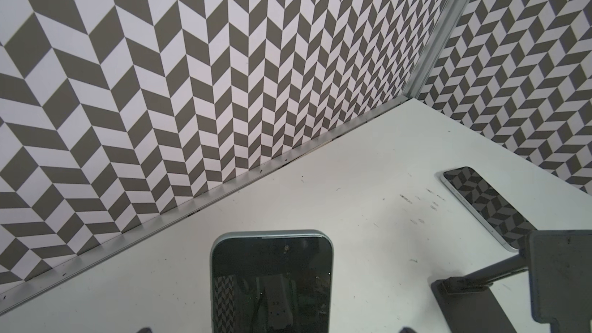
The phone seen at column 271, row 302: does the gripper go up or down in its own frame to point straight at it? Move the gripper down.
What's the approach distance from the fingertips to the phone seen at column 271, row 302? 4.6 cm or so.
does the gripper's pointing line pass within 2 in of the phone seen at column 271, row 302 Yes
